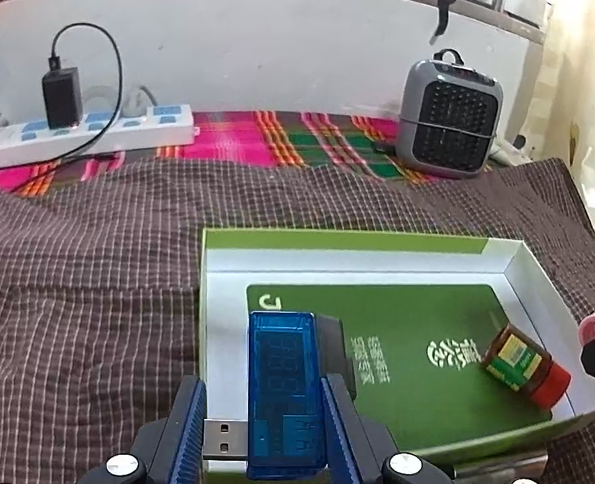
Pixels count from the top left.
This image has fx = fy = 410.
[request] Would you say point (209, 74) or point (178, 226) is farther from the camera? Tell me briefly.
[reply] When point (209, 74) and point (178, 226) are compared by camera distance, the farther is point (209, 74).
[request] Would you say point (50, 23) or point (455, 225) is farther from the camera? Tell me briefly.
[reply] When point (50, 23) and point (455, 225) are compared by camera distance, the farther is point (50, 23).
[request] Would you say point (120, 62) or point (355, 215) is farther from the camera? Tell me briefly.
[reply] When point (120, 62) and point (355, 215) are compared by camera distance, the farther is point (120, 62).
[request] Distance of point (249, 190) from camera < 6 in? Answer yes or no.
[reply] no
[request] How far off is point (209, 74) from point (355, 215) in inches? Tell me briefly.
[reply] The 3D distance between point (355, 215) and point (209, 74) comes to 14.2 in.
